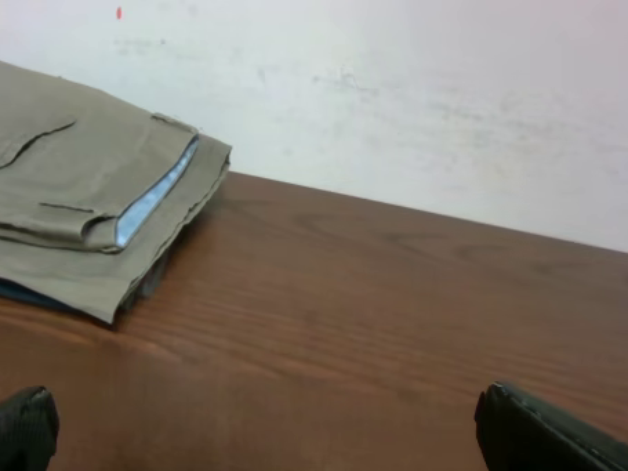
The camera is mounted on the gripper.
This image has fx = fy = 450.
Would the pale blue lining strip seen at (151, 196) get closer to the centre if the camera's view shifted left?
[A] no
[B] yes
B
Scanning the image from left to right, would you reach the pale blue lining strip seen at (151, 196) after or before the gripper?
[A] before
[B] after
A
